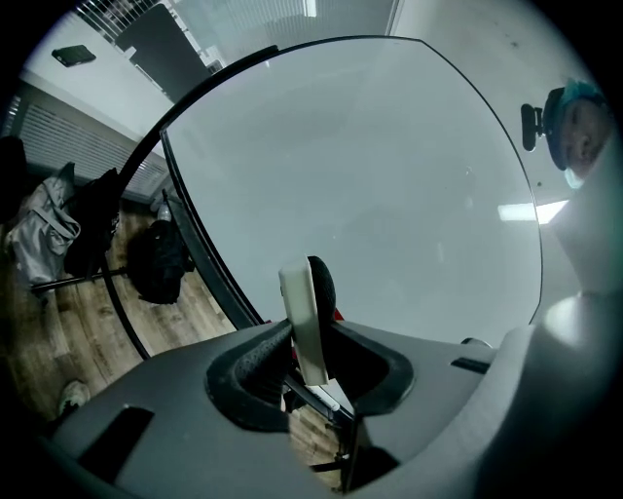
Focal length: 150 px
Tell me how far into the scene the whiteboard at x=369, y=175 sits, measured from the camera. Tell me briefly.
=> It's about 17.2 cm away.
how far apart the spot at x=184, y=329 and the eraser at x=309, y=312
Tell me briefly.
=> Just about 100.3 cm.
Find the depth of the eraser at x=309, y=312. Tell me briefly.
=> Roughly 7.1 cm.
Compute the depth of the spot at x=302, y=324 in camera coordinates. Tell me briefly.
=> Looks like 7.1 cm.
